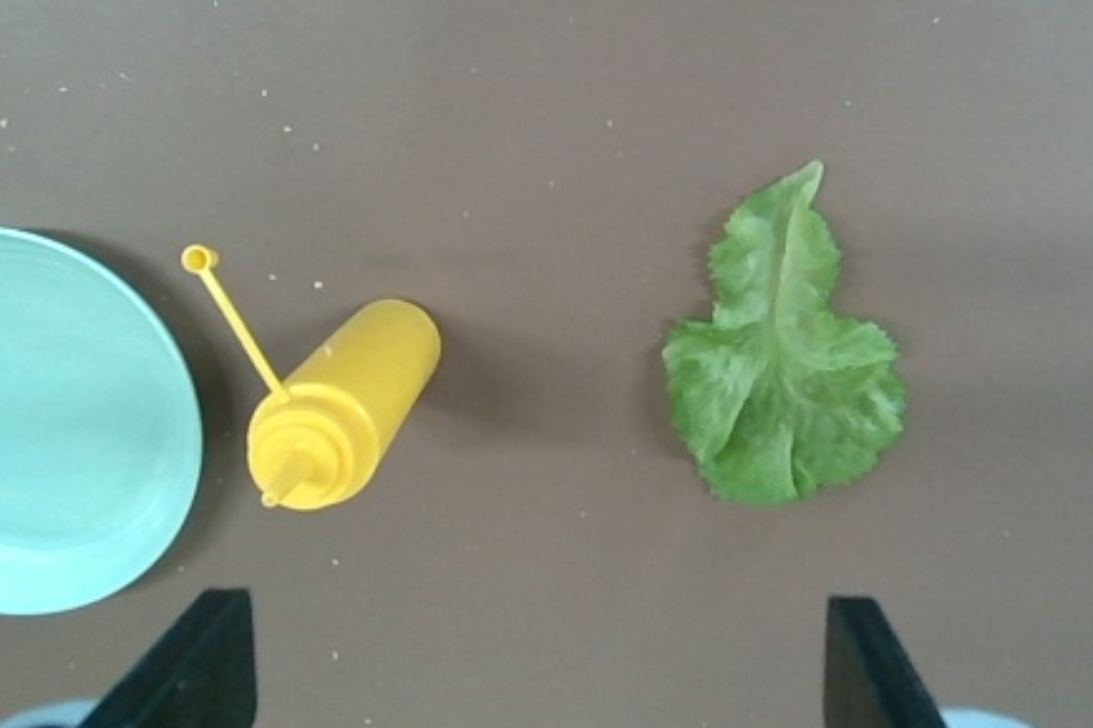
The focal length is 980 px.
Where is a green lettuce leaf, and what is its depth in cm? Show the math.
Location: (784, 386)
Endpoints: (725, 237), (825, 485)
Apparent size = √((825 − 725)² + (485 − 237)²) = 267 px
True size ≈ 13.8 cm
Distance = focal length × true size / apparent size = 980 × 13.8 / 267 = 50.7 cm
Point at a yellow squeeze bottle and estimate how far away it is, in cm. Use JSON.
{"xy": [323, 424], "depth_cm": 33.9}
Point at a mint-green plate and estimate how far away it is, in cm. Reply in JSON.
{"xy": [6, 437], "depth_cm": 49.1}
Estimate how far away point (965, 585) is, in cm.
51.2
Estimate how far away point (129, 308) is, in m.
0.471
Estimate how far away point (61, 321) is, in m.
0.478
